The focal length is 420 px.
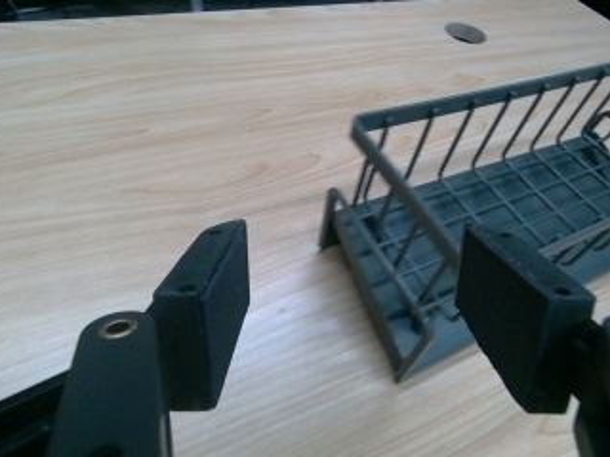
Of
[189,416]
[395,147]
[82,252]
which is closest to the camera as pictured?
[189,416]

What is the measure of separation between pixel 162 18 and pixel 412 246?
1.160ft

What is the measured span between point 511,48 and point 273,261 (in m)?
0.407

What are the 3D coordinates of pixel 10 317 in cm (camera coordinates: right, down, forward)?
(-15.2, 4.6, 21.6)

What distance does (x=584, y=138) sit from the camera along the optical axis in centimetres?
34.0

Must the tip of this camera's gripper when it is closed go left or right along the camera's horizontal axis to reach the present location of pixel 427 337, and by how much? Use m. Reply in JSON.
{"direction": "right", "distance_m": 0.042}

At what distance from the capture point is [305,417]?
203 millimetres

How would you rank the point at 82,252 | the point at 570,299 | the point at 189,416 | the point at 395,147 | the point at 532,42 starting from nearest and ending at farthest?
the point at 570,299 → the point at 189,416 → the point at 82,252 → the point at 395,147 → the point at 532,42

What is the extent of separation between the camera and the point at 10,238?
9.61 inches

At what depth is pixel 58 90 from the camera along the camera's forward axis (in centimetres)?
33.1

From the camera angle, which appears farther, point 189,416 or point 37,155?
point 37,155

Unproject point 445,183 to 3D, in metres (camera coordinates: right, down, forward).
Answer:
(0.095, -0.030, 0.278)

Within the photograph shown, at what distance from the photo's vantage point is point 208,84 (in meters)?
0.358

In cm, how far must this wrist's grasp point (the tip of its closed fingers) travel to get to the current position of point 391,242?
12.5

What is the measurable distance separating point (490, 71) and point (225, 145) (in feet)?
0.985

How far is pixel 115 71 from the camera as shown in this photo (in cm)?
35.5

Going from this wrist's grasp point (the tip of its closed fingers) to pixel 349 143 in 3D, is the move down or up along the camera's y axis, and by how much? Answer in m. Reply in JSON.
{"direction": "up", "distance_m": 0.075}

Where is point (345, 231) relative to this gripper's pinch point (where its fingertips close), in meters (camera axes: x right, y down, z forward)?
(0.010, -0.006, 0.112)

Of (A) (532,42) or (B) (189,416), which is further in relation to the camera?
(A) (532,42)

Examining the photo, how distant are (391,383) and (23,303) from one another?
0.199m

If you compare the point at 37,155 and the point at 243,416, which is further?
the point at 37,155

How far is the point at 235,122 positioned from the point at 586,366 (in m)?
0.304

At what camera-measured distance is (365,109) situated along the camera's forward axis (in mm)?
362

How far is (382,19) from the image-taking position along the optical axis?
1.548ft

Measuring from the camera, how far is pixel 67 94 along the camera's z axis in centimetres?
32.9

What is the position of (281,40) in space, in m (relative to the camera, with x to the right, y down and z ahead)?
(-0.024, -0.190, 0.418)

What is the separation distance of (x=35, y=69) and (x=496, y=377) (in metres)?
0.410
